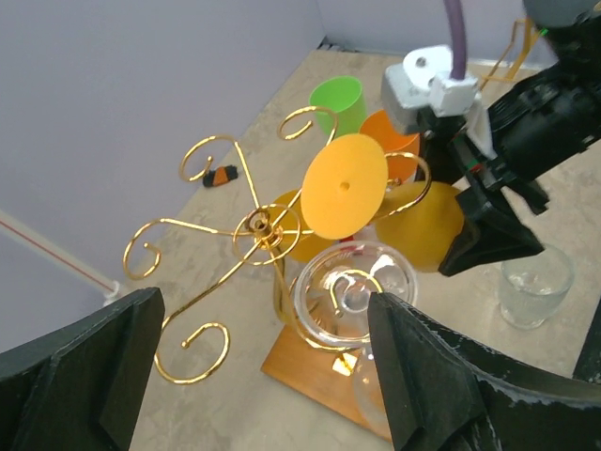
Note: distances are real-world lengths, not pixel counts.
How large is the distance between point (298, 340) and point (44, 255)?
39.5 cm

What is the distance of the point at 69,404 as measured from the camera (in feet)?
0.268

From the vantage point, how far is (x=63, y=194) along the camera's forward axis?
63.4 centimetres

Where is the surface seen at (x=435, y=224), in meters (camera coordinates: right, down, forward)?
(0.106, -0.001, 0.321)

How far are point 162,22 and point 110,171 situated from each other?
0.271m

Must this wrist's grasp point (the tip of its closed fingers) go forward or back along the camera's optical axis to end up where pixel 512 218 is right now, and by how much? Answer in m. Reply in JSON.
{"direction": "forward", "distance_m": 0.120}

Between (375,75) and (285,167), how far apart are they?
291 millimetres

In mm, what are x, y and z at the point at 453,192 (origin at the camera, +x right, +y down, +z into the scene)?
(126, -27, 338)

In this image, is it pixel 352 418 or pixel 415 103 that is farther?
pixel 352 418

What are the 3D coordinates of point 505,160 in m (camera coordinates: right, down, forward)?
(0.132, -0.042, 0.263)

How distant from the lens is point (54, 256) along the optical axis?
59.1cm

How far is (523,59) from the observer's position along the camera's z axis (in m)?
0.751

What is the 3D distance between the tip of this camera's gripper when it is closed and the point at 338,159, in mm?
162

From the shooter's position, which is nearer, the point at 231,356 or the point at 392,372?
the point at 392,372

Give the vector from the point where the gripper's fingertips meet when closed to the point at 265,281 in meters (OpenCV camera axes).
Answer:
(-0.046, 0.068, 0.525)

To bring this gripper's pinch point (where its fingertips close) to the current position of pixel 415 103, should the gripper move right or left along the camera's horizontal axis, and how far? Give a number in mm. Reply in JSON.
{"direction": "right", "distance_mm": 79}

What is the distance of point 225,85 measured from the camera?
830mm

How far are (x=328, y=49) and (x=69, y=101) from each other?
2.134ft

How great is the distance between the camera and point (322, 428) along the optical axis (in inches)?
20.48

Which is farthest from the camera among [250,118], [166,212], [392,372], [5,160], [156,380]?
[250,118]

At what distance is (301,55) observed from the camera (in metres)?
0.986

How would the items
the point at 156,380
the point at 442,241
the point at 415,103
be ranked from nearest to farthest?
the point at 415,103
the point at 442,241
the point at 156,380

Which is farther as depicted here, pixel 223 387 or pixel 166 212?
pixel 166 212

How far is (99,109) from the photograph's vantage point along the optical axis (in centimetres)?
63.9

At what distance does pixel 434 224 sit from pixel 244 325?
404 mm

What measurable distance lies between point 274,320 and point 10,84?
0.503 meters

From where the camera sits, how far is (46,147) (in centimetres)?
59.3
